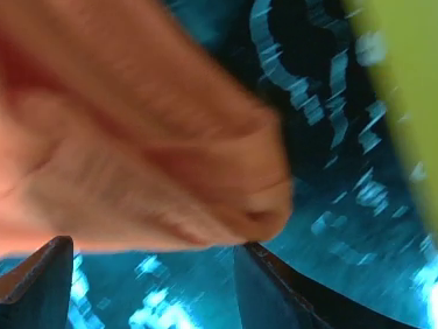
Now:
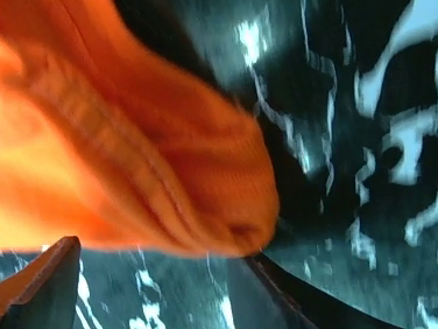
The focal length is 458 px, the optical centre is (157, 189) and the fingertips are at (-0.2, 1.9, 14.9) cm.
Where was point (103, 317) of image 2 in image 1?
[99, 314]
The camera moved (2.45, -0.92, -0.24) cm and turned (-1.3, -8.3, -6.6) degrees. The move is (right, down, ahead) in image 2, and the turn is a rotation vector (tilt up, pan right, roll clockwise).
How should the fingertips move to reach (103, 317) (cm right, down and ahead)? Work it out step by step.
Same point in image 1: (99, 314)
Lens distortion: small
With the camera's turn undone = (99, 314) rotated by (1.3, 8.3, 6.6) degrees = (153, 298)
Disparity in x = 153 - 103 = 50 px
Pixels from centre = 153 - 157 = -4 px
Depth = (focal length · move right - pixels from centre · move ahead) / disparity = (458 · 2.45 - (-4) · (-0.24)) / 50 = (1122.1 - 0.96) / 50 = 1121.14 / 50 = 22.4 cm
Right of the camera = (x - centre x) · depth / focal length = (103 - 157) · 22.4 / 458 = -2.6 cm
Down from the camera = (y - centre y) · depth / focal length = (317 - 189) · 22.4 / 458 = 6.3 cm
Offset = (right, down, depth) - fingertips = (-2.6, 6.3, 22.4) - (-0.2, 1.9, 14.9) = (-2.4, 4.4, 7.5) cm
Is that point where the fingertips would close? no
